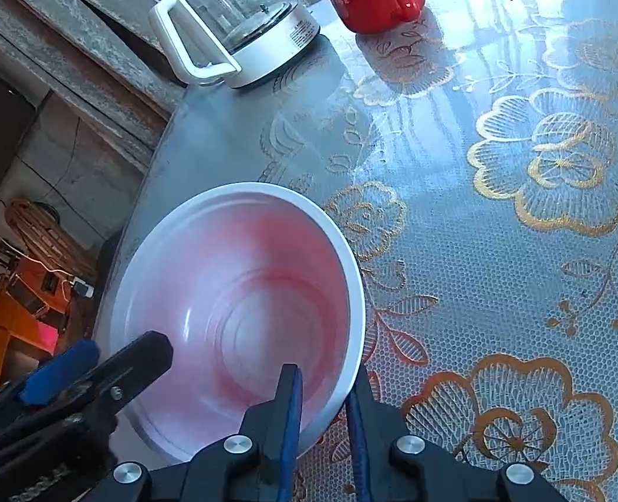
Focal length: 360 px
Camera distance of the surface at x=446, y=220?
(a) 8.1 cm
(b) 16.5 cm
(b)
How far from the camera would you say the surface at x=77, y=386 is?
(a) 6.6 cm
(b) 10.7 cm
(b)
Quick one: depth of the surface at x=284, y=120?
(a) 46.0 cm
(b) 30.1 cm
(b)
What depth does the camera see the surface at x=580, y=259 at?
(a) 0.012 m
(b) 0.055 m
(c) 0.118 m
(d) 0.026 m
(c)
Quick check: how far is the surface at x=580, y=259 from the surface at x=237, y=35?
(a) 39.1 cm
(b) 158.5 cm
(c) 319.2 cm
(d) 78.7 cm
(a)
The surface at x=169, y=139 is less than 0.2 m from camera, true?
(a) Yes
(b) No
(b)
